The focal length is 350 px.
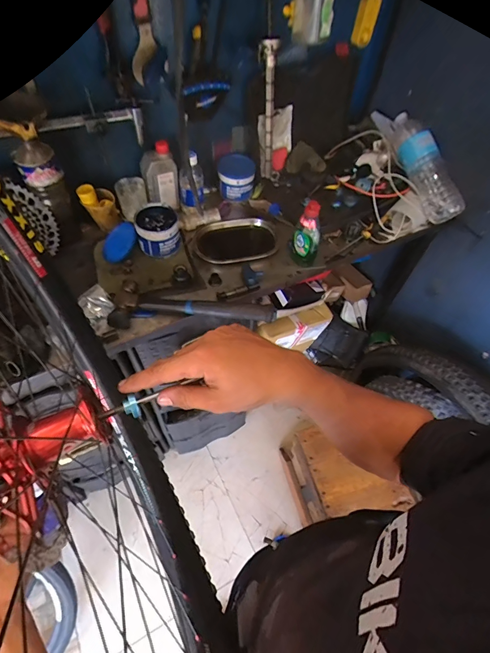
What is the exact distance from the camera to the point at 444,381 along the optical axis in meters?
0.990

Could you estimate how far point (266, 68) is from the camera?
0.798 meters

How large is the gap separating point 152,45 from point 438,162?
73.0cm

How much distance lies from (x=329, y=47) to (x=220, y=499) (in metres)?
1.478

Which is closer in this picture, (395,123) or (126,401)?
(126,401)

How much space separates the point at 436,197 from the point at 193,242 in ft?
2.209

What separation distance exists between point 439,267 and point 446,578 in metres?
1.072

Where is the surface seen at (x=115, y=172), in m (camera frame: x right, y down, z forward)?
(-0.310, -0.370, 0.839)

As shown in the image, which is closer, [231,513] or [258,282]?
[258,282]

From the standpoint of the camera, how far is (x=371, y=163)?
1038 millimetres

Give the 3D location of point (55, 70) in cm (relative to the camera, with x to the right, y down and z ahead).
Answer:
(-35.5, -47.9, 65.4)

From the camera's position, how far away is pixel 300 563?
1.383 feet

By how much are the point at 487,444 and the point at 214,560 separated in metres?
1.244

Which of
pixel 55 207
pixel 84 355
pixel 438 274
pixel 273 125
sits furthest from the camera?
pixel 438 274

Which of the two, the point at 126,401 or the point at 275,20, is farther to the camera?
the point at 275,20

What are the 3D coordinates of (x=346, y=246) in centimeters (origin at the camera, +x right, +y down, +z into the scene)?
(27.1, -21.5, 93.9)

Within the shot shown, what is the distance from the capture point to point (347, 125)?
3.592ft

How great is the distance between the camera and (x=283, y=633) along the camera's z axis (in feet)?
1.100

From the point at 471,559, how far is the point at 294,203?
90.0cm

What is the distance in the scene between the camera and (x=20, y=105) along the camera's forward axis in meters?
0.634

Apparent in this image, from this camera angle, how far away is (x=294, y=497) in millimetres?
1313

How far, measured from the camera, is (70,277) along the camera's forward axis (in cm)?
82.8

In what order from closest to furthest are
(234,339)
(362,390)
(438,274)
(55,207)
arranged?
(234,339) < (362,390) < (55,207) < (438,274)
